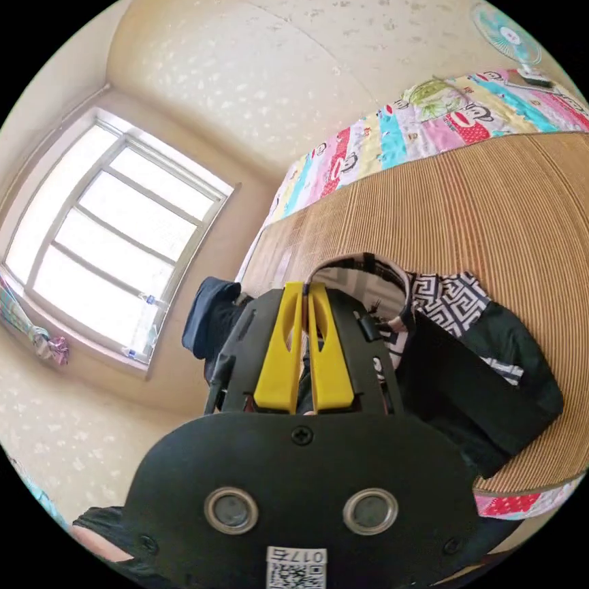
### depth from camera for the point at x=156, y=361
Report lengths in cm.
about 147.1 cm

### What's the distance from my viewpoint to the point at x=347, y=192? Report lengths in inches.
about 31.9 in

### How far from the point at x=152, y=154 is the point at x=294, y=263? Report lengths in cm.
about 220.9 cm

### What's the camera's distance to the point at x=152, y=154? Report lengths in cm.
about 144.1 cm

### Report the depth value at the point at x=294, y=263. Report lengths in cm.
about 89.2 cm

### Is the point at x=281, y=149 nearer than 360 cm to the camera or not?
yes

